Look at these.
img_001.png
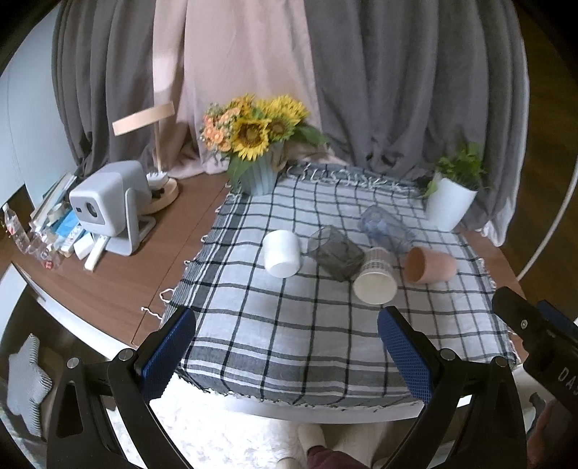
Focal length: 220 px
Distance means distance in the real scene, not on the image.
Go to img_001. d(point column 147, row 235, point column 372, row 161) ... 68.2 centimetres.
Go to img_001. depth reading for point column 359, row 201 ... 60.5 centimetres.
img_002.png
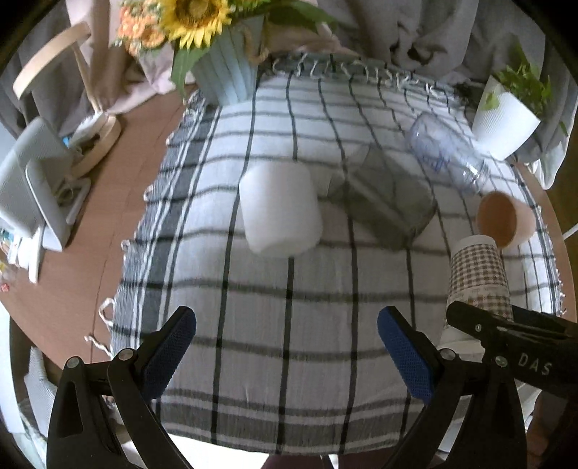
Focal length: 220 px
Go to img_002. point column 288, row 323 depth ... 18.1 centimetres.
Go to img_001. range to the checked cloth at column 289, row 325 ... 33.0 centimetres.
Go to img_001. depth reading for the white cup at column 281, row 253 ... 36.9 centimetres.
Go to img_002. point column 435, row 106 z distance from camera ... 33.3 centimetres.
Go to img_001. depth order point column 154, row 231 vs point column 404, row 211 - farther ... Point column 404, row 211.
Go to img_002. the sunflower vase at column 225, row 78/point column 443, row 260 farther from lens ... The sunflower vase at column 225, row 78.
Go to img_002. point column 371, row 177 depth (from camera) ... 17.9 centimetres.
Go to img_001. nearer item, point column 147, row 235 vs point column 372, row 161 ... Point column 147, row 235.
